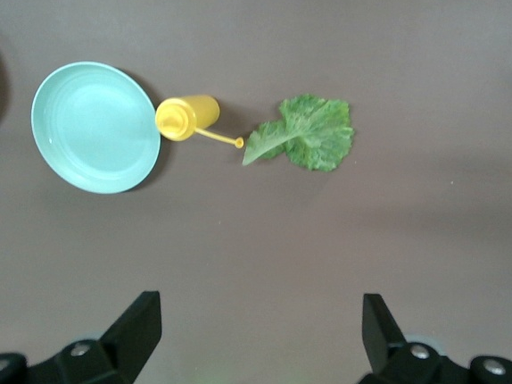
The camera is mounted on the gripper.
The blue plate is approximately 20 cm in width.
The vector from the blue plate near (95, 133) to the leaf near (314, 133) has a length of 34 cm.
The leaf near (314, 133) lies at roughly 51 cm from the camera.
